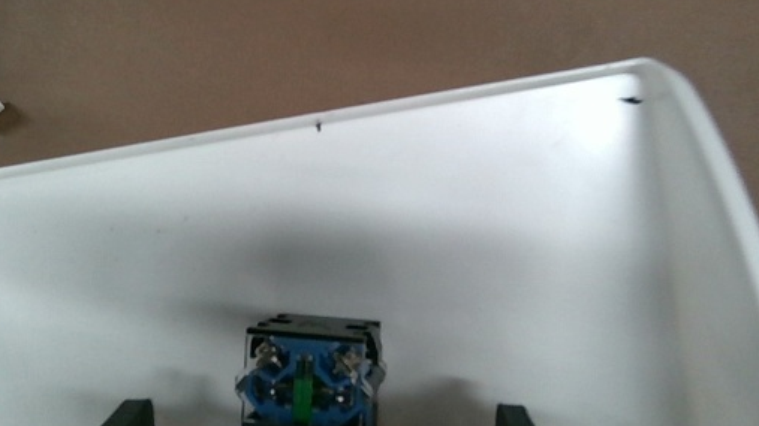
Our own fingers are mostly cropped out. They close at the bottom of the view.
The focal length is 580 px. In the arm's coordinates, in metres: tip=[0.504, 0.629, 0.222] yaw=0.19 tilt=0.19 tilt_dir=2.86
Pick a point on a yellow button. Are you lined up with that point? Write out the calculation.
Yellow button: at (309, 399)
Going straight down, the gripper lands at: (329, 414)
Offset right in the image ≈ -0.001 m
Offset up in the image ≈ 0.009 m
Image right, in the arm's axes = (cos(yaw), sin(yaw)) = (cos(0.19), sin(0.19)) = (0.982, 0.189)
Image up, in the arm's axes = (-sin(yaw), cos(yaw)) = (-0.189, 0.982)
Move = offset right × image right + offset up × image up = -0.001 × (0.982, 0.189) + 0.009 × (-0.189, 0.982) = (-0.003, 0.009) m
New position = tip + move = (0.504, 0.629) + (-0.003, 0.009) = (0.501, 0.638) m
Length of the move = √((-0.003)² + 0.009²) = 0.009 m
Lined up (within 0.02 m)? 0.009 < 0.02, so yes
